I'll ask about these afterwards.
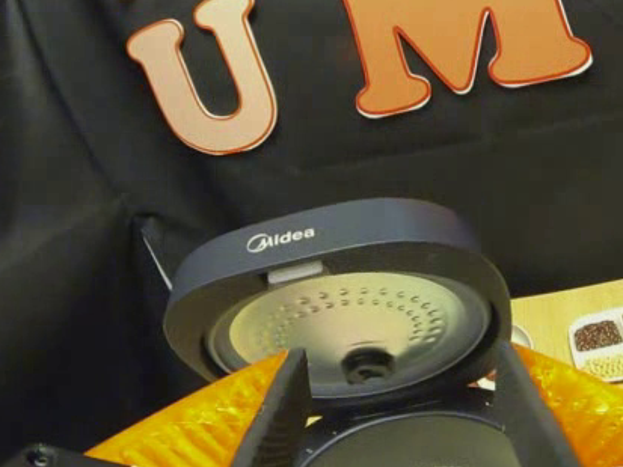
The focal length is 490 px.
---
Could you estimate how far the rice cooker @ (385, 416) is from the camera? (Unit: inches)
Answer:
16.8
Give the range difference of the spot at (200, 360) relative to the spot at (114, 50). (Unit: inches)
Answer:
-22.8
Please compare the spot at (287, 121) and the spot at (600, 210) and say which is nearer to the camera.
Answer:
spot at (600, 210)
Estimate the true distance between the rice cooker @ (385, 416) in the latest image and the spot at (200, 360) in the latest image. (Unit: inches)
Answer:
7.6
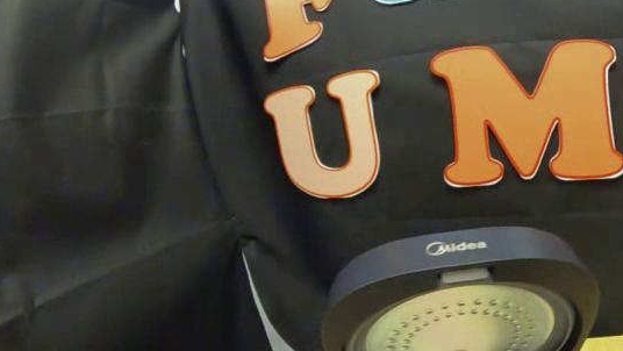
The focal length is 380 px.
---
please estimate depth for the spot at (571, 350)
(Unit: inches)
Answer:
9.6
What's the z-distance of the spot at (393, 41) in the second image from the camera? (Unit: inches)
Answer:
30.4
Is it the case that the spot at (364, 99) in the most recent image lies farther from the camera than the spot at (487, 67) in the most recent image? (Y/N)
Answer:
Y
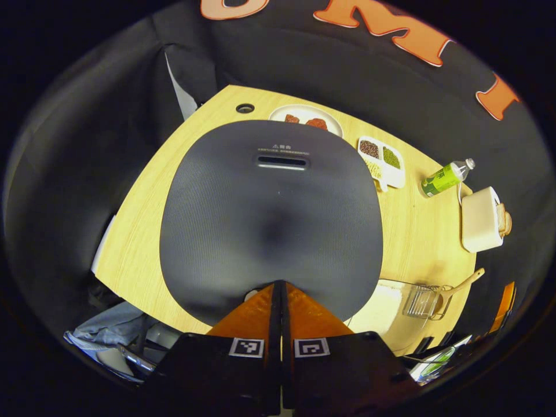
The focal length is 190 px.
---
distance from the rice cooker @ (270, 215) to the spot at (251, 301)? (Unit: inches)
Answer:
3.1
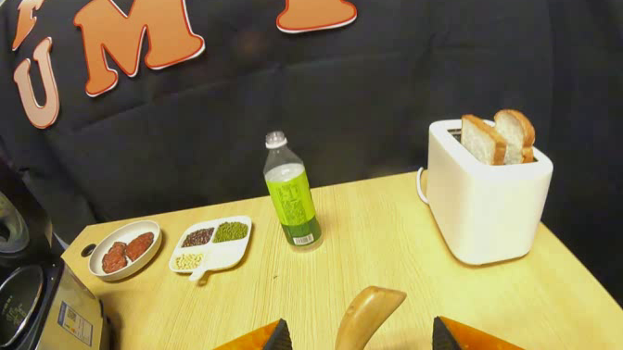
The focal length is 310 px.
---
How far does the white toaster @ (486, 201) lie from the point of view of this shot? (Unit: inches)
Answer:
11.2
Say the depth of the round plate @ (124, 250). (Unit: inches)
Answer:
21.9
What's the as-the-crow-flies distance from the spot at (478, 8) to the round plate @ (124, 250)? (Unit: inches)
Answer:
38.8
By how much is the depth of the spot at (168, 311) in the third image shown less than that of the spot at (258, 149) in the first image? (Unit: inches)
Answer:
24.7
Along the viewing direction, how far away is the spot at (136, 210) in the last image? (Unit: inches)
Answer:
30.1
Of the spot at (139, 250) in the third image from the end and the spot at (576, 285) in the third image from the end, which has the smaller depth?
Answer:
spot at (576, 285) in the third image from the end
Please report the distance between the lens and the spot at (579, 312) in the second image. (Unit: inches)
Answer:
8.5
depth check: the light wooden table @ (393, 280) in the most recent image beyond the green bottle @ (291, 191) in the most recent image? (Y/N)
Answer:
N
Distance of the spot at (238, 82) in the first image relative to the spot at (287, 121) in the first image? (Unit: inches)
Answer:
4.9
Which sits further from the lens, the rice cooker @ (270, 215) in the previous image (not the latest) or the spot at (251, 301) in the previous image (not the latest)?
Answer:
rice cooker @ (270, 215) in the previous image (not the latest)
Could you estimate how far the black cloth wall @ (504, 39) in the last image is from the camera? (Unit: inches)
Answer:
19.9
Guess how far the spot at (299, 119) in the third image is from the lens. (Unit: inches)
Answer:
18.8
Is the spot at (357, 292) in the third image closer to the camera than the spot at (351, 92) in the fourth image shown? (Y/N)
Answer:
Y
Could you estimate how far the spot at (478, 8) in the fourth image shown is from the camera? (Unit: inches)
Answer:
18.8
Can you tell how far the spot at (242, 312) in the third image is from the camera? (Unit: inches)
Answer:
3.8
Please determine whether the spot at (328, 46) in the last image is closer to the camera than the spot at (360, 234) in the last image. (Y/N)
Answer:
N
